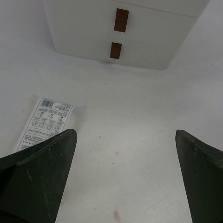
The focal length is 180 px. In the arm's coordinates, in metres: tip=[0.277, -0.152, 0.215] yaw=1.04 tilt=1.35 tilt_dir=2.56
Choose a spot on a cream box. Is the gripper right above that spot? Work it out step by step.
Cream box: at (126, 41)
Where the gripper would land: (105, 170)
Gap right in the picture ≈ 0.020 m
Gap up in the picture ≈ 0.233 m
Picture right, in the arm's axes = (cos(yaw), sin(yaw)) = (cos(1.04), sin(1.04)) = (0.506, 0.862)
Picture up, in the arm's axes = (-sin(yaw), cos(yaw)) = (-0.862, 0.506)
Move = gap right × picture right + gap up × picture up = 0.020 × (0.506, 0.862) + 0.233 × (-0.862, 0.506) = (-0.191, 0.135) m
Goal = tip + move = (0.277, -0.152) + (-0.191, 0.135) = (0.086, -0.017) m
Distance to move = √((-0.191)² + 0.135²) = 0.234 m
Lined up (within 0.02 m)? 0.234 ≥ 0.02, so no
